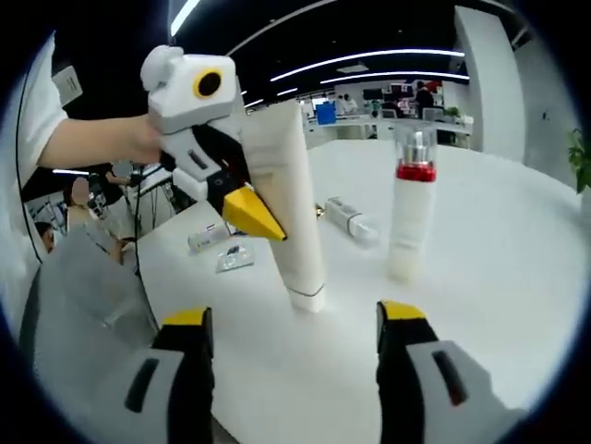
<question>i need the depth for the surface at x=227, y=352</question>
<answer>15.6 cm or so.</answer>
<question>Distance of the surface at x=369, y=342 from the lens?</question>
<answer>Maybe 14.1 cm.</answer>
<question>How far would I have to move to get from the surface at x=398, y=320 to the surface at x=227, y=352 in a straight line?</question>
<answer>The distance is about 16.5 cm.</answer>
